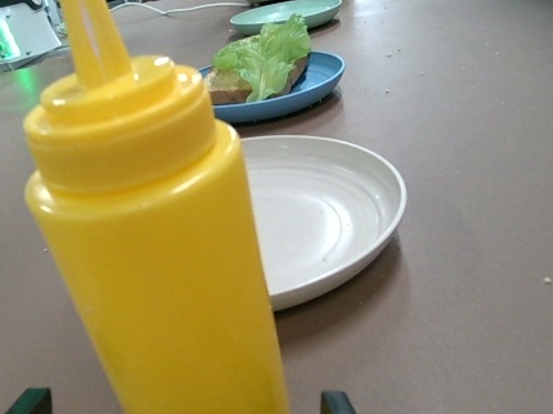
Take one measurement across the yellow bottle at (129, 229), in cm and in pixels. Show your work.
Physical size ~ 4.3 cm
Edge pixels: (49, 244), (250, 207)
Size in pixels = sqrt((250 - 49)**2 + (244 - 207)**2) = 204 px
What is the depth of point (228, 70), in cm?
56.1
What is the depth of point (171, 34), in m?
1.030
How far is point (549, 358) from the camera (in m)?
0.205
